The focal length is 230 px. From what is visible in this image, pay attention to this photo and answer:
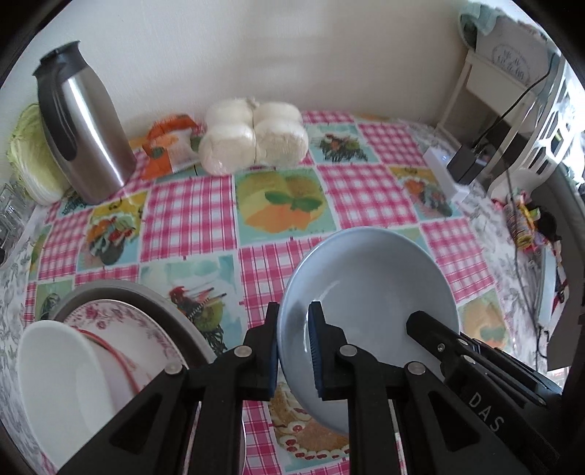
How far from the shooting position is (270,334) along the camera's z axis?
0.093 m

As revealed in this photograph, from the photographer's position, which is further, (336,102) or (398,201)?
(336,102)

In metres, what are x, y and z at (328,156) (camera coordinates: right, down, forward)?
(0.058, -0.151, 0.331)

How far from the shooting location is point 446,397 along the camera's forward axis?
4.8cm

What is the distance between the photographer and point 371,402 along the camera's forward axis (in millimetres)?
52

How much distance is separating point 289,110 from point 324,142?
9.8 cm

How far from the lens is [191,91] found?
1.066ft

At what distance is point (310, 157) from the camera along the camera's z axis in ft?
1.075

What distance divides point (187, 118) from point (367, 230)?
1.183 feet

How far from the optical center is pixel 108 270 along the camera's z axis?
0.690 feet

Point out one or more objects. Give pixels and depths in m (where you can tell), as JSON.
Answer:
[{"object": "white bowl", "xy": [62, 384]}, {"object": "checked tablecloth", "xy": [190, 216], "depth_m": 0.254}, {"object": "floral plate", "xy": [128, 318], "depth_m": 0.152}, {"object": "blue bowl", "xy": [373, 289], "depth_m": 0.142}]

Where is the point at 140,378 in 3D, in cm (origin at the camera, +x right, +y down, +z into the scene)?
(-13.4, 11.3, 14.2)

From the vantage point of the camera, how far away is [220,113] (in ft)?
0.848

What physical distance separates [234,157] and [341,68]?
1.085 feet

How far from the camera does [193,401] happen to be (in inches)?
2.46

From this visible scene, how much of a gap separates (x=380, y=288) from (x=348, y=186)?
19.5cm

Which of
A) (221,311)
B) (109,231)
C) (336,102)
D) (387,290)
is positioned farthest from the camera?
(336,102)

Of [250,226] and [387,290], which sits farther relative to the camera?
[250,226]
